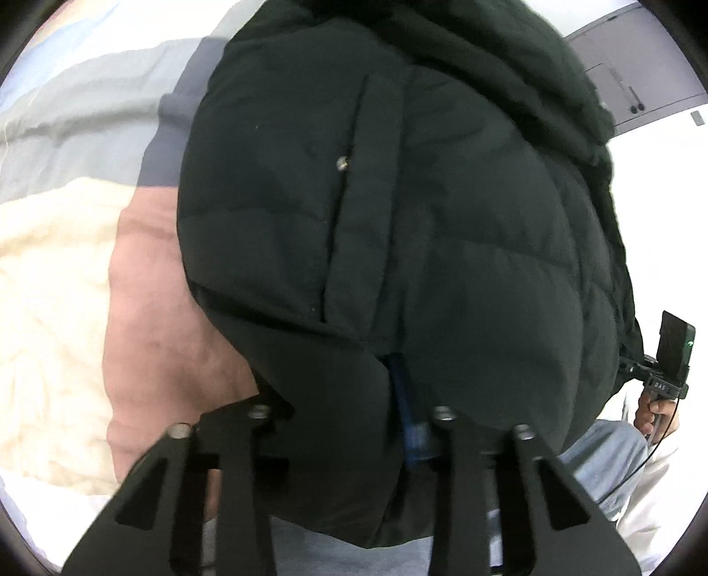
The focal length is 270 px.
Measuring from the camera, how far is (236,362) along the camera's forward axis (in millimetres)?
118

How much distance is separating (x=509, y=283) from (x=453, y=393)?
55 mm

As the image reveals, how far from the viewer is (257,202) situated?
0.095 metres

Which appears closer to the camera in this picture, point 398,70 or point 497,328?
point 497,328

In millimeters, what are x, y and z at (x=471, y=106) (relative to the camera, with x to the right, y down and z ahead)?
(81, -123, 137)

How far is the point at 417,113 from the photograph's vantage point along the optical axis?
0.409ft

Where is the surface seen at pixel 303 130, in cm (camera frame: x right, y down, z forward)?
(-2.1, -7.1, 10.4)

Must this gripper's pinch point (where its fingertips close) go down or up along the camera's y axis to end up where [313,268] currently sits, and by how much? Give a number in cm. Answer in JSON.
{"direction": "up", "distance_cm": 4.3}

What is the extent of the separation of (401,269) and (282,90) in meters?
0.103

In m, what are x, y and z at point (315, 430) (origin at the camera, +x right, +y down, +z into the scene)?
(-0.011, 0.043, 0.076)

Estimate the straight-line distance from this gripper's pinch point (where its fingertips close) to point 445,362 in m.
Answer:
0.048

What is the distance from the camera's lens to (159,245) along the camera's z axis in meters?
0.110

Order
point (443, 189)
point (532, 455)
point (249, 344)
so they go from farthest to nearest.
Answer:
point (443, 189), point (249, 344), point (532, 455)

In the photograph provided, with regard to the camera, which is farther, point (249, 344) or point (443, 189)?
point (443, 189)

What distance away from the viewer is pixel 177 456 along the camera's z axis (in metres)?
0.052

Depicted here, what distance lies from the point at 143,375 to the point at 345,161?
139 millimetres

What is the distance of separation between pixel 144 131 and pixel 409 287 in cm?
17.3

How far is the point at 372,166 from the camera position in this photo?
0.351 ft

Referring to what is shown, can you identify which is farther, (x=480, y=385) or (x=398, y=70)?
(x=398, y=70)

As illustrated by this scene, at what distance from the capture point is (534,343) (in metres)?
0.108

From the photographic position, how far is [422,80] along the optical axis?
0.135m

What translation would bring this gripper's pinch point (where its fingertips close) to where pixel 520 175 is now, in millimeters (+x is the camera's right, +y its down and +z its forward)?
(105, -106, 3)

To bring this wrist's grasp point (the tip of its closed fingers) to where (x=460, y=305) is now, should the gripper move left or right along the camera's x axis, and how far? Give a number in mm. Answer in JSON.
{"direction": "right", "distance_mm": 44}

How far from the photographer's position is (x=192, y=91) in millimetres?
115

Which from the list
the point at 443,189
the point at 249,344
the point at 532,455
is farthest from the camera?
the point at 443,189

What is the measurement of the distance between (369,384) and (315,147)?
0.096m
